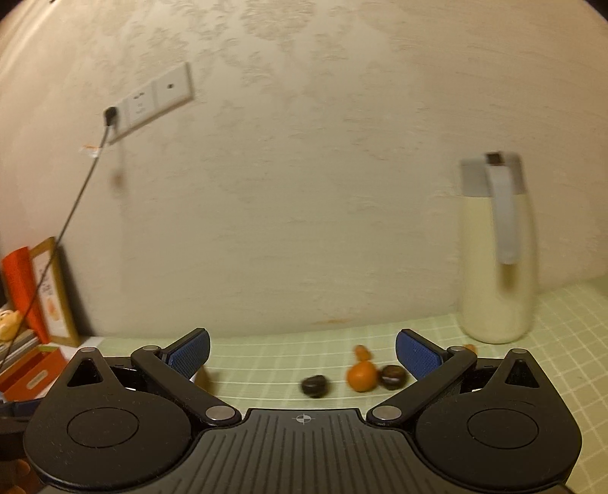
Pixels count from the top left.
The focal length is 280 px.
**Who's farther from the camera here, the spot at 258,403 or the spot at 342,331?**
The spot at 342,331 is the farther one.

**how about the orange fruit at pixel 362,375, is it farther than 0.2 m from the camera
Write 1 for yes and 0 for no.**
1

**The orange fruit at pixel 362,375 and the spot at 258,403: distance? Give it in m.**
~0.145 m

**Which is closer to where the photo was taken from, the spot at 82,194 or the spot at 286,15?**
The spot at 286,15 sits closer.

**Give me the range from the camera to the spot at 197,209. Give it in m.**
0.508 m or so.

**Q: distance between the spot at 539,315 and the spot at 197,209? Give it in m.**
Just about 0.638 m.

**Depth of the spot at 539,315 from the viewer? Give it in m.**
About 0.341 m.

